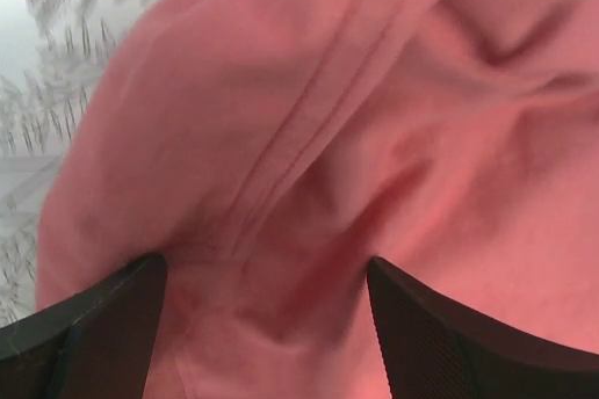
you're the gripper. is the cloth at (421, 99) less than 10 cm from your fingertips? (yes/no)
Yes

